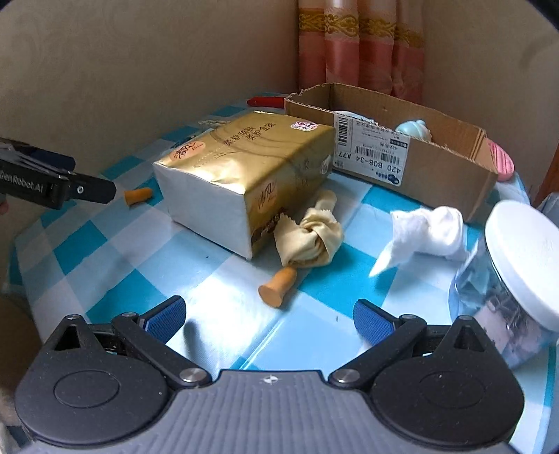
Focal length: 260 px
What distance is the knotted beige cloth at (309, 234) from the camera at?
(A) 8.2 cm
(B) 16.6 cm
(B)

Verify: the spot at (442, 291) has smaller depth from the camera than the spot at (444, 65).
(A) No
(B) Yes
(B)

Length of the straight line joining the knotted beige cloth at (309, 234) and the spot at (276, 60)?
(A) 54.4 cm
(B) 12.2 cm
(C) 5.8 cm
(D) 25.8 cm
(A)

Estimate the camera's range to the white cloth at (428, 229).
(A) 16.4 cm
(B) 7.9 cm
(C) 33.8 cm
(A)

